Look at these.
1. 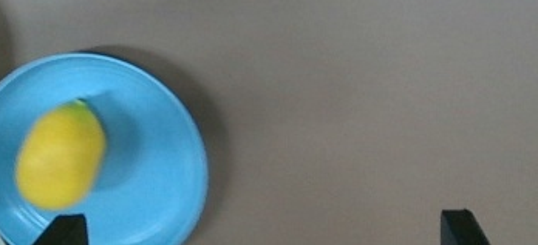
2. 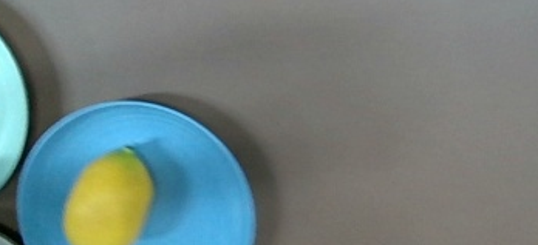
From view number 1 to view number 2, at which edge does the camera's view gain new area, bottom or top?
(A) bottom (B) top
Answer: B
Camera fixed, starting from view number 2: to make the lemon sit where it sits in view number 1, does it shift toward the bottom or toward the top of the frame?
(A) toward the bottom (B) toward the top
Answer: B
